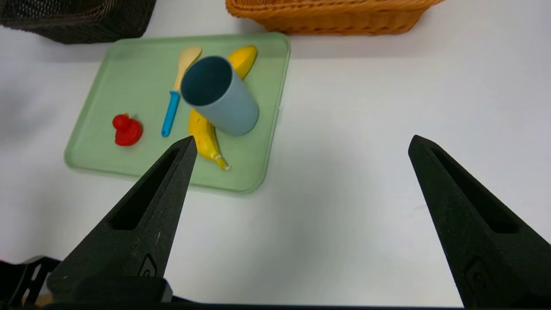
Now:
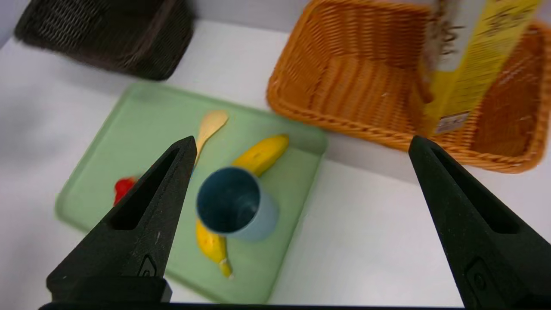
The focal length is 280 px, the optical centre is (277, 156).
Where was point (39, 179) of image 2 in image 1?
[45, 144]
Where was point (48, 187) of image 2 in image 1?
[55, 148]
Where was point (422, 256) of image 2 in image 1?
[385, 109]
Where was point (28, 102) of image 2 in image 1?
[20, 87]
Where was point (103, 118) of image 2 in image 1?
[92, 81]
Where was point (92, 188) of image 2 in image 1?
[93, 138]
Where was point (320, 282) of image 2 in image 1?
[304, 153]
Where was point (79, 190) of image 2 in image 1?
[82, 142]
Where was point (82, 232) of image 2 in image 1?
[93, 174]
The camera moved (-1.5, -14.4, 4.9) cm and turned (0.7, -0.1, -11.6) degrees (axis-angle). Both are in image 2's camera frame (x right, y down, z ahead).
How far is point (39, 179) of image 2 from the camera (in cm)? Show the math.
Match in image 1: (45, 144)
Lens distortion: small
Without the rotation = (45, 144) rotated by (-0.7, 0.1, 11.6) degrees = (53, 101)
Parallax in y = 101 - 179 = -78 px
Pixels from centre = 101 - 156 = -55 px
Depth = (focal length × move down - pixels from centre × move ahead) / parallax = (280 × (-14.4) - (-55) × 4.9) / (-78) = (-4032 - (-269.5)) / (-78) = -3762.5 / (-78) = 48.2 cm
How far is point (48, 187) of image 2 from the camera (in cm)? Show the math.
Match in image 1: (55, 148)
Lens distortion: small
Without the rotation = (55, 148) rotated by (-0.7, 0.1, 11.6) degrees = (62, 107)
Parallax in y = 107 - 187 = -80 px
Pixels from centre = 107 - 156 = -49 px
Depth = (focal length × move down - pixels from centre × move ahead) / parallax = (280 × (-14.4) - (-49) × 4.9) / (-80) = (-4032 - (-240.1)) / (-80) = -3791.9 / (-80) = 47.4 cm
